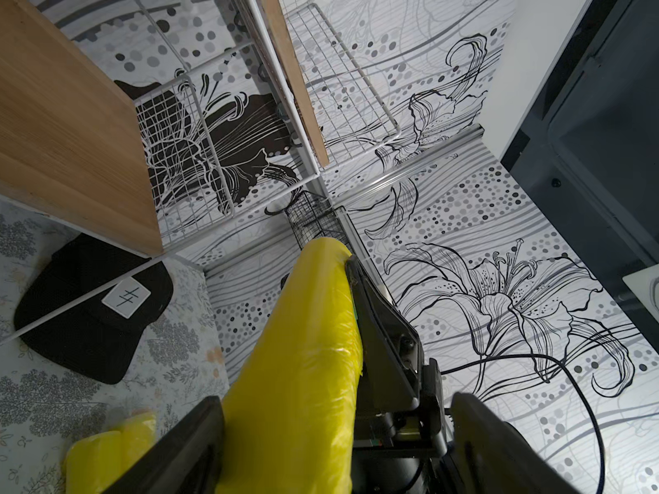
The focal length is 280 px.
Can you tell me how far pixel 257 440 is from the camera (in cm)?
8.5

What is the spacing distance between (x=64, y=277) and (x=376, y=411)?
18.44 inches

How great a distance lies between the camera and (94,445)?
1.068 ft

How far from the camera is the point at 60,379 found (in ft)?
1.180

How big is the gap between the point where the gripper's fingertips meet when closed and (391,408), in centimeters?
5.7

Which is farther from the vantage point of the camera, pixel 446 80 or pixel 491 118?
pixel 491 118

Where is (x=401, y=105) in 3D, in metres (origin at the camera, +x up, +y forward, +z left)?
(0.312, 0.654, -0.172)

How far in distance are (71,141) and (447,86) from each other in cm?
72.1

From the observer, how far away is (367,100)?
1.944 feet

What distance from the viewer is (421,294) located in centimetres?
72.9

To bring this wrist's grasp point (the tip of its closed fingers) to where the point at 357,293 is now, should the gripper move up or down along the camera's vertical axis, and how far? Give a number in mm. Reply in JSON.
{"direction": "up", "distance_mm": 27}

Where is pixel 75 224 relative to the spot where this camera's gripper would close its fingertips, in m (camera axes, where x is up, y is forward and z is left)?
(0.064, 0.083, 0.162)

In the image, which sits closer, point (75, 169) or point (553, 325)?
point (75, 169)

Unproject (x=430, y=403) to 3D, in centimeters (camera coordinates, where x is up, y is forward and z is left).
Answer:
(-8.2, 15.3, -5.6)

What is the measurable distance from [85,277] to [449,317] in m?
0.725

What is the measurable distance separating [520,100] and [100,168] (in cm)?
108.5

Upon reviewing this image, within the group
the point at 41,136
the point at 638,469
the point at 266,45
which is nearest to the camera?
the point at 266,45

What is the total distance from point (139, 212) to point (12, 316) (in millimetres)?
272

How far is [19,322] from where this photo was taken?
33.9 centimetres

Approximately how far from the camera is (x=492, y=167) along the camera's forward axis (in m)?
0.804

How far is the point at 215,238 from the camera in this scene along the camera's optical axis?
2.553 feet

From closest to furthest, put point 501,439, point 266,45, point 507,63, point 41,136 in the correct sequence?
point 501,439, point 266,45, point 41,136, point 507,63

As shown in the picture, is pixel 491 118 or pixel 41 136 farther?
pixel 491 118

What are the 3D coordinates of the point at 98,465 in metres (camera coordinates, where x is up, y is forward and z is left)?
(-0.232, 0.319, 0.262)

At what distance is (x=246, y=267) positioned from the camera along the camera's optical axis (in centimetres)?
86.8

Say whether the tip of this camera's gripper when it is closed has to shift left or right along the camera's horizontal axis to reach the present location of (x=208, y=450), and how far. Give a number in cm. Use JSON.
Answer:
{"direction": "left", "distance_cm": 3.8}

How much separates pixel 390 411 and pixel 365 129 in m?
0.638
